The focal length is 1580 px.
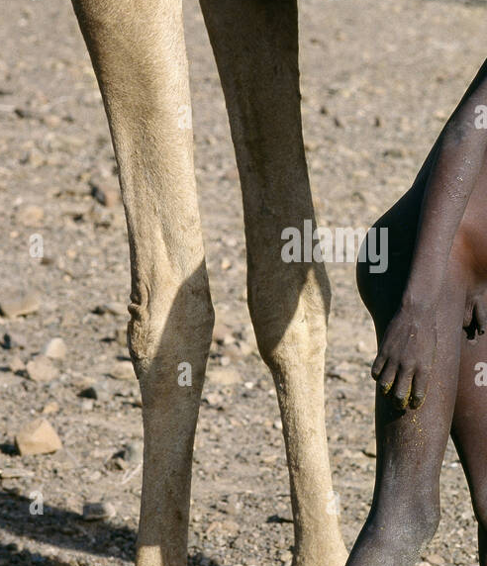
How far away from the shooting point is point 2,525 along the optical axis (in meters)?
5.50

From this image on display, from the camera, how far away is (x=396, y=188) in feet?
28.4

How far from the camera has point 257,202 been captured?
14.9 ft

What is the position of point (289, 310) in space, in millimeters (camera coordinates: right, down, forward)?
(132, 78, 4542)

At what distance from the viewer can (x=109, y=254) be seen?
7923 mm

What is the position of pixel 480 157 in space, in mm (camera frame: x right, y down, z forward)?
(480, -254, 3181)

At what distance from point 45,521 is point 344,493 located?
41.1 inches

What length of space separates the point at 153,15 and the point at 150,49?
0.08 m

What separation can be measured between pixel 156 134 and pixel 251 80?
60 centimetres

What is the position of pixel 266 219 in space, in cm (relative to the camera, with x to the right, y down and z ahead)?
(7, -18, 454)

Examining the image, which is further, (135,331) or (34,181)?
(34,181)

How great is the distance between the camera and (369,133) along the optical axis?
9571 mm

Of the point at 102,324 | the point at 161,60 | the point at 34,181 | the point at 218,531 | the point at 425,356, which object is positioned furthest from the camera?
the point at 34,181

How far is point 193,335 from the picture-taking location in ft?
13.4

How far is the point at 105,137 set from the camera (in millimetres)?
9647

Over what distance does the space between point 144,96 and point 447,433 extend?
115 centimetres

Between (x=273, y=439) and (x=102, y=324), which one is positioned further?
(x=102, y=324)

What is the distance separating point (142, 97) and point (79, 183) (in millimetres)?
4938

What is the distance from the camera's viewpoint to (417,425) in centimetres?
338

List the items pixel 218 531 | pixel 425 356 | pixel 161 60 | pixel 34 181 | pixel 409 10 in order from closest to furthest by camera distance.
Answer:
pixel 425 356 < pixel 161 60 < pixel 218 531 < pixel 34 181 < pixel 409 10

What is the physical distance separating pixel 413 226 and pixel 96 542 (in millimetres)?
2321

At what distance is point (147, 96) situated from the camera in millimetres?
3929

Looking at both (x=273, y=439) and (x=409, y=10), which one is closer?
(x=273, y=439)
